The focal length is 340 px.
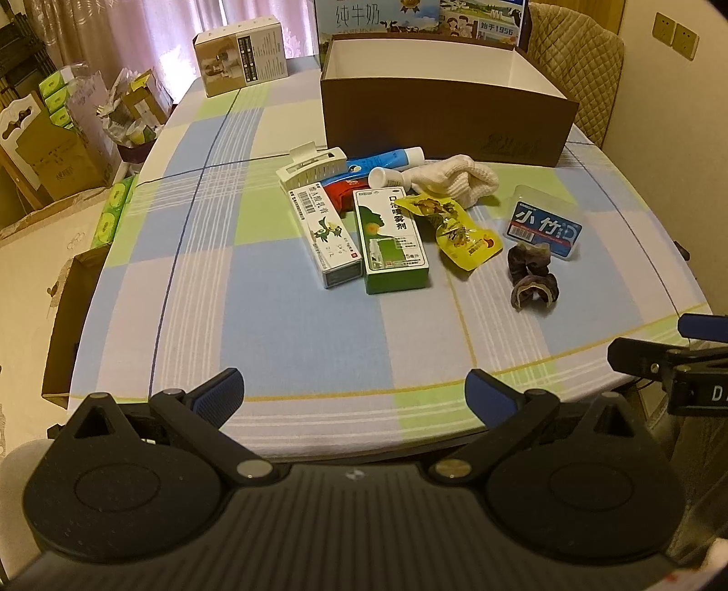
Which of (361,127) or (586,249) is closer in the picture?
(586,249)

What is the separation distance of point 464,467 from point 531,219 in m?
0.316

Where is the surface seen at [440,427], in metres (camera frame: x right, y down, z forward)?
(0.066, 0.107, 0.245)

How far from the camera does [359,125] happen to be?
0.391m

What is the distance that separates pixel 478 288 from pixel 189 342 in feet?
0.919

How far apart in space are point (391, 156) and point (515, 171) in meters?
0.178

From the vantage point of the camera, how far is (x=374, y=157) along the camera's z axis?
41.9 cm

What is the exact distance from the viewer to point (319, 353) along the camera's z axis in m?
0.283

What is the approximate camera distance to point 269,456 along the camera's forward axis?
23.8 centimetres

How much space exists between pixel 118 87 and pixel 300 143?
3.296 ft

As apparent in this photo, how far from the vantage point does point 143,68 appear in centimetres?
117.1

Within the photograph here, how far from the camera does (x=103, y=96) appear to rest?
0.886 meters

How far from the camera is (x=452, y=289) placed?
12.32 inches

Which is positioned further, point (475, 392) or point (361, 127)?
point (361, 127)

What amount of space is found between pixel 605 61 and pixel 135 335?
4.205 ft

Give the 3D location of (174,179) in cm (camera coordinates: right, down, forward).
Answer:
(-27.2, -16.6, 44.2)

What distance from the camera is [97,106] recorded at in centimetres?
84.0

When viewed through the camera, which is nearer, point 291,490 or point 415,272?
point 291,490

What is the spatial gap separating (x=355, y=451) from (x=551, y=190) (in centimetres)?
40.5

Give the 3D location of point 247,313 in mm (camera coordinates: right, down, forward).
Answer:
(-102, 21, 308)

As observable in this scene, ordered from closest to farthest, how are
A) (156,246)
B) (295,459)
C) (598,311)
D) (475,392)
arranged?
1. (475,392)
2. (295,459)
3. (598,311)
4. (156,246)

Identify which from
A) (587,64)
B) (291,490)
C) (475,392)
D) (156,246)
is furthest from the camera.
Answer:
(587,64)

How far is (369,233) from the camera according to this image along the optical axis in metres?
0.316
